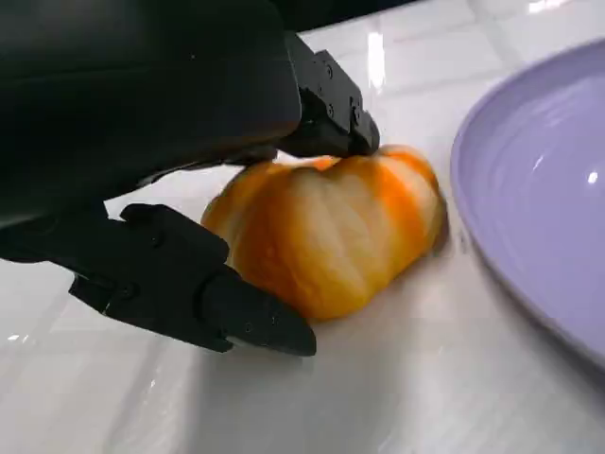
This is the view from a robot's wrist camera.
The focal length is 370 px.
Of the pair the spot at column 543, row 290 and the spot at column 172, row 246, the one farther out is the spot at column 543, row 290.
From the orange-striped bread at column 331, row 232 to the spot at column 195, row 403 it is 8.3 cm.
Measured in 3D, the distance from the spot at column 189, row 81 to the spot at column 429, row 441 is 11.5 cm.
The camera sees the orange-striped bread at column 331, row 232 at a depth of 13.1 cm.
Going straight from the spot at column 112, row 111 to the spot at column 543, row 290 covers 13.7 cm.
In terms of distance to the camera, between the spot at column 189, row 81 and the spot at column 429, row 441 the larger belongs to the spot at column 429, row 441.
Between the spot at column 172, row 246 and the spot at column 189, row 392, the distance is 8.1 cm.
